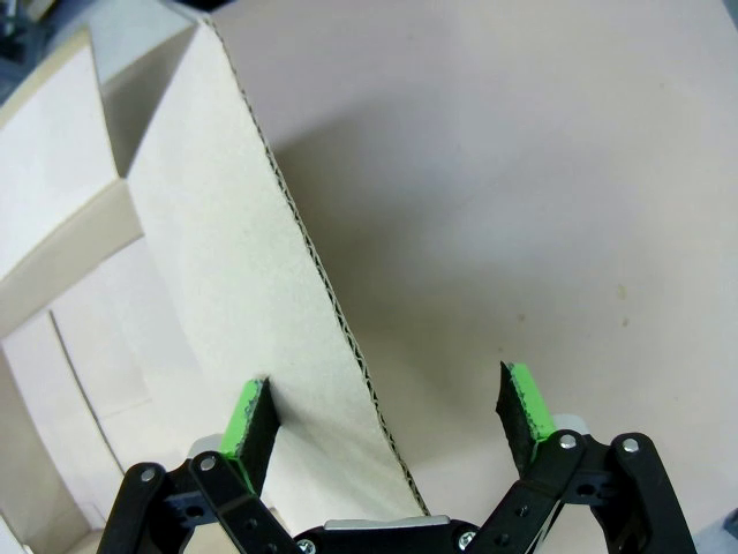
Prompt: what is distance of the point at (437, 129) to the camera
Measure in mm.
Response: 260 millimeters.

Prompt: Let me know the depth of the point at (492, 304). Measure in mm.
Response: 269 millimeters.

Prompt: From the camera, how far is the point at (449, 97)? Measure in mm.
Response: 256 millimeters.

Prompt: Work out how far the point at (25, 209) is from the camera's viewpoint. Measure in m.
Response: 0.185 meters.

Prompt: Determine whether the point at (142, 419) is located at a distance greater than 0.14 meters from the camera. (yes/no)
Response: Yes.

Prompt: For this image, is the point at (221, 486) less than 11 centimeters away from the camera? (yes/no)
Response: Yes.

